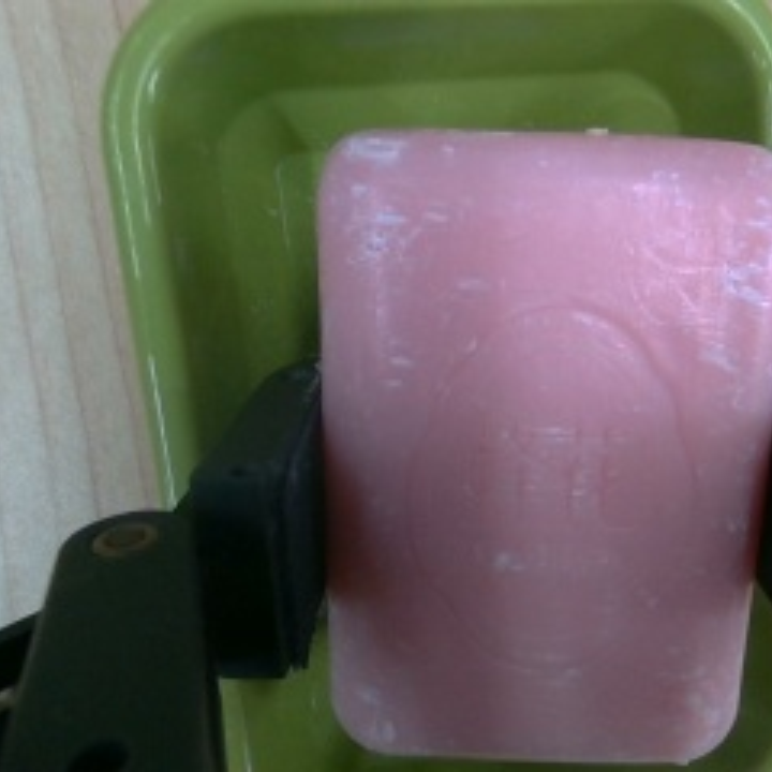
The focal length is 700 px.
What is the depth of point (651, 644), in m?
0.08
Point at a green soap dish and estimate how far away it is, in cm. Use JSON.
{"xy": [249, 78], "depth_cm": 9.5}
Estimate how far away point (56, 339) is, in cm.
11.9
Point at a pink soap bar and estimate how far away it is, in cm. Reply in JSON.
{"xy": [561, 265], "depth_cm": 6.7}
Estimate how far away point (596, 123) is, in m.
0.11
